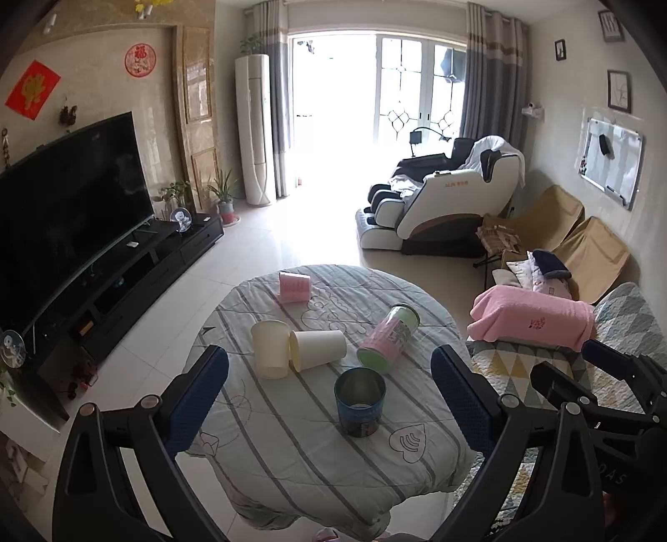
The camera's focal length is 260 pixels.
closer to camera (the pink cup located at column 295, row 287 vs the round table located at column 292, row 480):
the round table
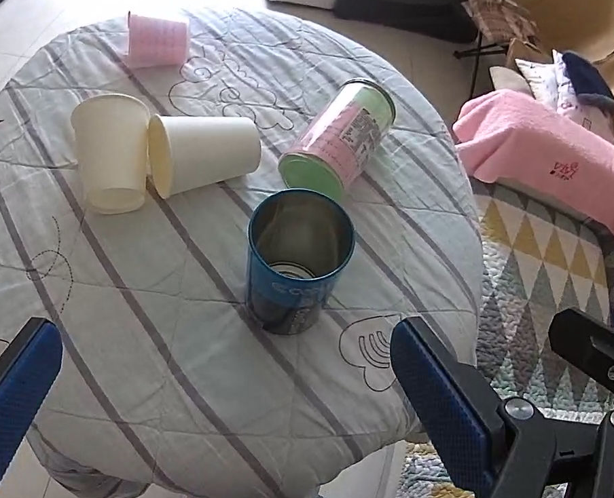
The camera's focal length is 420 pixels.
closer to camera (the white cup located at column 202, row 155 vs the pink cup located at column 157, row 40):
the white cup
